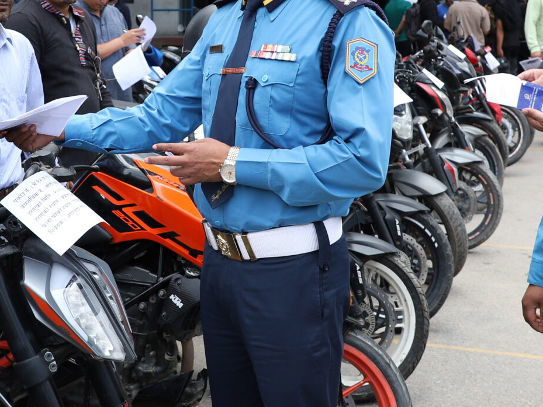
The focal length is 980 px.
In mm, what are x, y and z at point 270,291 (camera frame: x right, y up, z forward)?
(-6, -209, 2428)

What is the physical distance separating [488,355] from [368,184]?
2.88 m

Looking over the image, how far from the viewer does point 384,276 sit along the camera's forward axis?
420 cm

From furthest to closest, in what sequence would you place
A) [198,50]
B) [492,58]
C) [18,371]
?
1. [492,58]
2. [198,50]
3. [18,371]

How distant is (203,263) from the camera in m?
2.82

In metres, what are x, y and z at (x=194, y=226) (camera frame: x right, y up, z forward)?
(-0.27, -0.08, 3.46)

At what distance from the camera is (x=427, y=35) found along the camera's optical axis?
7939 mm

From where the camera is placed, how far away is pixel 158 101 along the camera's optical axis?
2812 mm

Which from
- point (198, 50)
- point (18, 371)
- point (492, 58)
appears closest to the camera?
point (18, 371)

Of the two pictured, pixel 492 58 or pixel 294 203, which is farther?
pixel 492 58

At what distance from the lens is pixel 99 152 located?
358 cm

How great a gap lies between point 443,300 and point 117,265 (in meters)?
2.09

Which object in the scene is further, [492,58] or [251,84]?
[492,58]

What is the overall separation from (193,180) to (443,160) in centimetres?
403

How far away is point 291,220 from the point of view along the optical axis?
2.41m

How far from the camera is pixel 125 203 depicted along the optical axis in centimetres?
348

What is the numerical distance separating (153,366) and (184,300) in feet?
0.93

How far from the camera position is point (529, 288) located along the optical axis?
299 centimetres

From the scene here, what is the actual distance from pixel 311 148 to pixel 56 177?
0.92 metres

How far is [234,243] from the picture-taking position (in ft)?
8.04

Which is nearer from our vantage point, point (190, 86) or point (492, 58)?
point (190, 86)

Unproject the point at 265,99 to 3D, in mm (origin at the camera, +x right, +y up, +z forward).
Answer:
(-15, 258, 2438)

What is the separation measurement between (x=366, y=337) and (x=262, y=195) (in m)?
1.39
